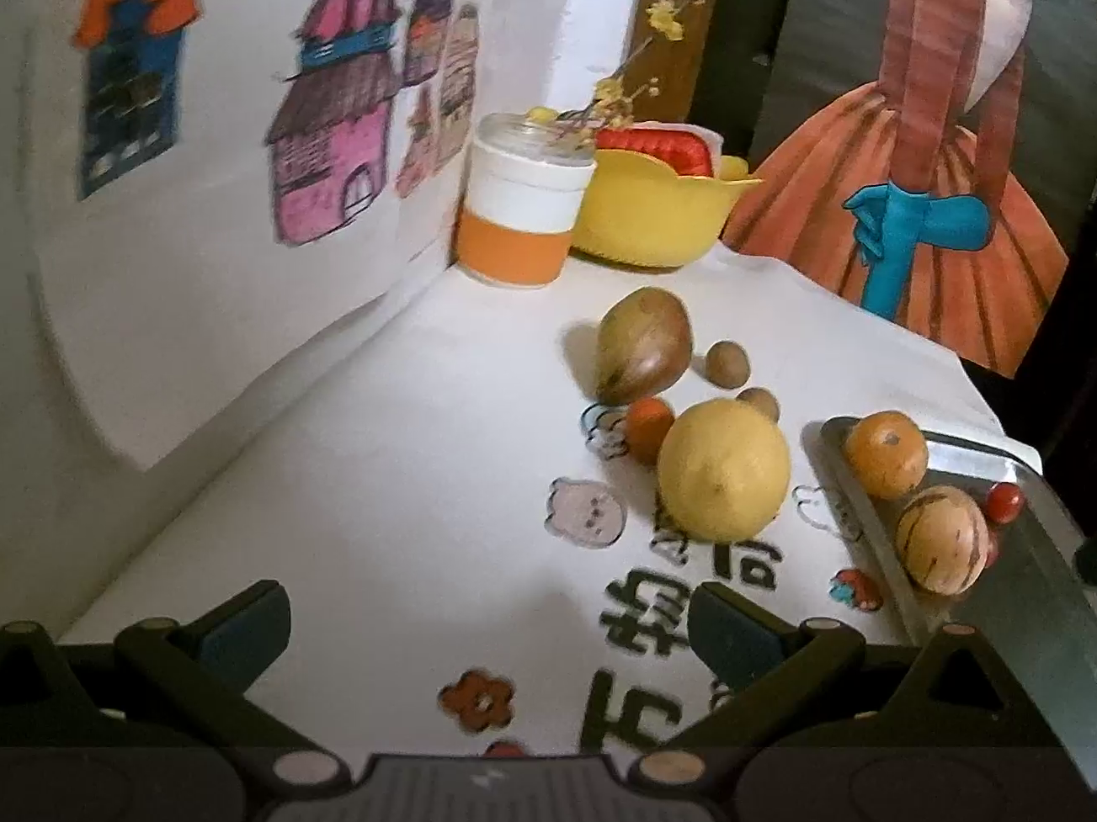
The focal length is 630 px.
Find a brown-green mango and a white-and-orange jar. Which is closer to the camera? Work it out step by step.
Brown-green mango: at (644, 345), depth ≈ 30.2 cm
White-and-orange jar: at (522, 210), depth ≈ 38.4 cm
Comparison: 30.2 < 38.4
Answer: brown-green mango
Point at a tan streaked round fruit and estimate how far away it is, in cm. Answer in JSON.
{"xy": [940, 540], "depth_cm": 22.3}
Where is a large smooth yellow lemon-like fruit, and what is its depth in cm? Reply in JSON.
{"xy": [724, 469], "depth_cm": 21.6}
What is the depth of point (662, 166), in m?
0.394
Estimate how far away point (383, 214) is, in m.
0.268
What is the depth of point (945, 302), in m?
0.769
